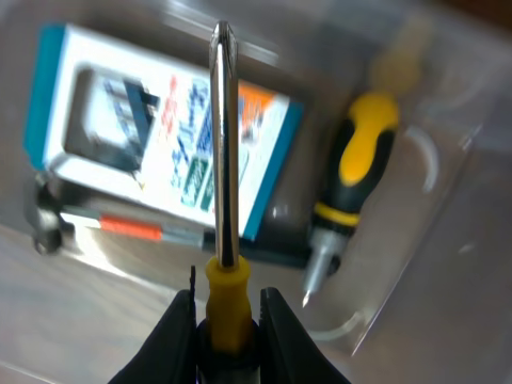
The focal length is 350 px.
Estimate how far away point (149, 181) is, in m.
0.190
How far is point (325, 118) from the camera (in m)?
0.199
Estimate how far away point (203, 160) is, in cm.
18.3
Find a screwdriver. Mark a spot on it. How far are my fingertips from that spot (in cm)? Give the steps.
Where the fingertips would meet: pixel (223, 317), depth ≈ 9.5 cm
Screwdriver: pixel (363, 143), depth ≈ 17.6 cm
Forward = object depth − fingertip depth = 17.6 − 9.5 = 8.1 cm
Right of the fingertips ≈ 7.1 cm
Down from the fingertips ≈ -5.9 cm
Straight-line distance = √(forward² + right² + down²) = √(8.1² + 7.1² + (-5.9)²) = 12.3 cm
